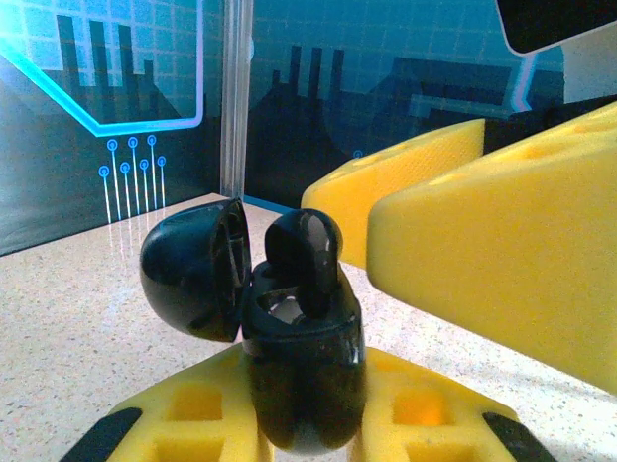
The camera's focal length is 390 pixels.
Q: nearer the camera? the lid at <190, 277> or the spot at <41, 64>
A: Closer: the lid at <190, 277>
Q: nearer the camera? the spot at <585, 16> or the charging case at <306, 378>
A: Closer: the charging case at <306, 378>
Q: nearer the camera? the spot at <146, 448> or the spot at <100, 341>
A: Closer: the spot at <146, 448>
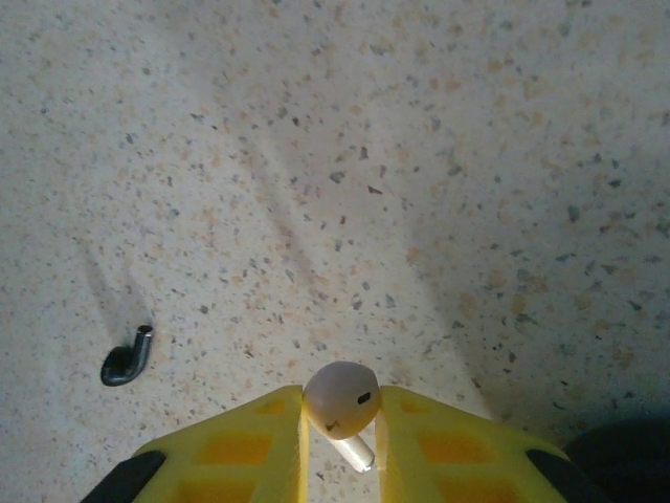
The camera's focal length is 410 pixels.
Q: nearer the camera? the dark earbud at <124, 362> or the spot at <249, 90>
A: Closer: the spot at <249, 90>
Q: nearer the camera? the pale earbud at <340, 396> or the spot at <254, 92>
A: Closer: the pale earbud at <340, 396>
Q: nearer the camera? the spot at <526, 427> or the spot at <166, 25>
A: Closer: the spot at <526, 427>
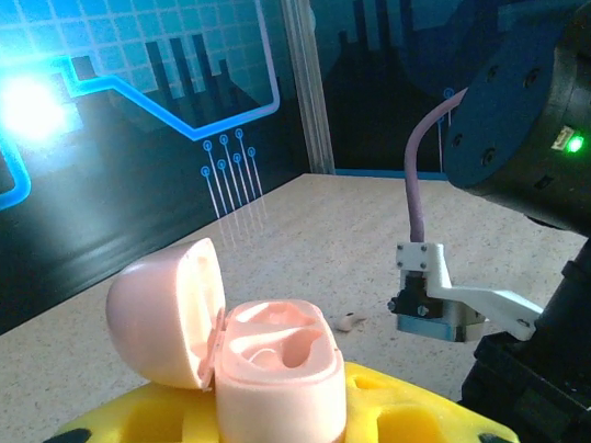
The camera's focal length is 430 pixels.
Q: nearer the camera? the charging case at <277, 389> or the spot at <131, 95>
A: Closer: the charging case at <277, 389>
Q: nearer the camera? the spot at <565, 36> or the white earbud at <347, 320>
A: Closer: the spot at <565, 36>
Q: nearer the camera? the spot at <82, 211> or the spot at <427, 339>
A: Closer: the spot at <427, 339>
